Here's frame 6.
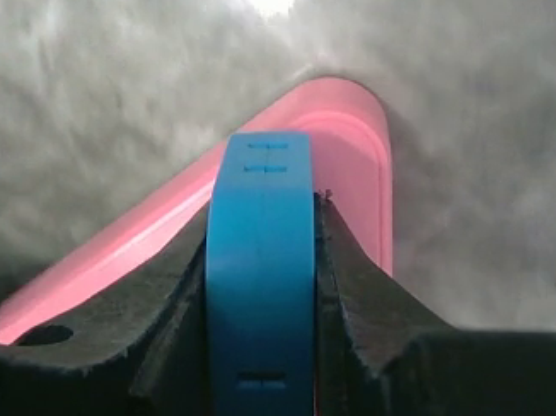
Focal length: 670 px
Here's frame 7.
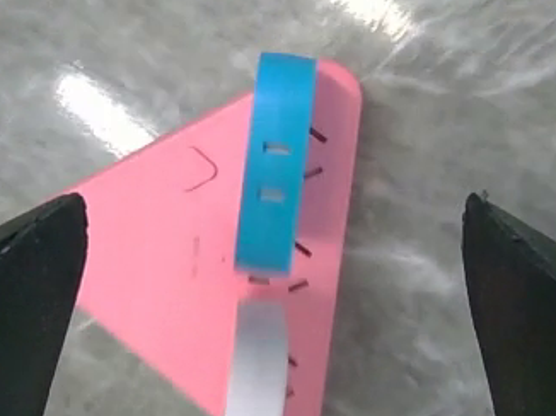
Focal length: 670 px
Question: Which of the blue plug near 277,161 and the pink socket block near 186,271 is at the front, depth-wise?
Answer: Going with the blue plug.

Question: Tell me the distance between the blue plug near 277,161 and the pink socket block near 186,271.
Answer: Best guess: 8.1 cm.

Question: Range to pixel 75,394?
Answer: 31.0 cm from the camera.

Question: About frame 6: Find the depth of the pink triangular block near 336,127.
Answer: It's 15.8 cm away.

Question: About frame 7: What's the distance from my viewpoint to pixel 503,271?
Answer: Somewhere near 11.8 cm.

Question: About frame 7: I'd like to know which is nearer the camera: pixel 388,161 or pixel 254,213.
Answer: Pixel 254,213, it seems.

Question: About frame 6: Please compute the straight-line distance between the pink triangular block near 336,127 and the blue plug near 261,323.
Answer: The distance is about 5.9 cm.

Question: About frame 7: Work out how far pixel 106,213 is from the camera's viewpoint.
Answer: About 24.4 cm.

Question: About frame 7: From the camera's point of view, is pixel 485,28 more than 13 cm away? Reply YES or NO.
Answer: YES.

